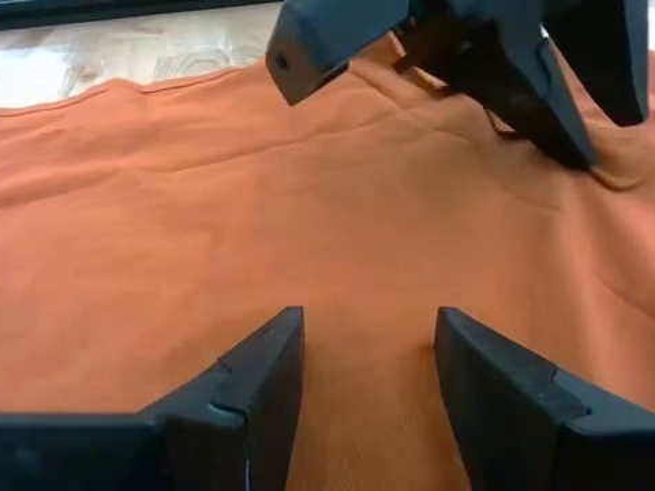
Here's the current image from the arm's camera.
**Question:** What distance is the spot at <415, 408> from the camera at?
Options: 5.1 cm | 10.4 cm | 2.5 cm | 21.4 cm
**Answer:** 10.4 cm

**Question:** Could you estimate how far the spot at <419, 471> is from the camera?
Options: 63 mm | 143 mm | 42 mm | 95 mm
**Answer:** 95 mm

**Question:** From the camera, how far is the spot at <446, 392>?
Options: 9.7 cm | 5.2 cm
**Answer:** 9.7 cm

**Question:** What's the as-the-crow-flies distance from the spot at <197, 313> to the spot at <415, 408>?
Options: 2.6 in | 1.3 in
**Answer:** 2.6 in

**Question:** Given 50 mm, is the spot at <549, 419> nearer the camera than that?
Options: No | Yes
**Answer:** No

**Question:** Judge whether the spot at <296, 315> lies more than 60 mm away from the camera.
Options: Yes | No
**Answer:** Yes

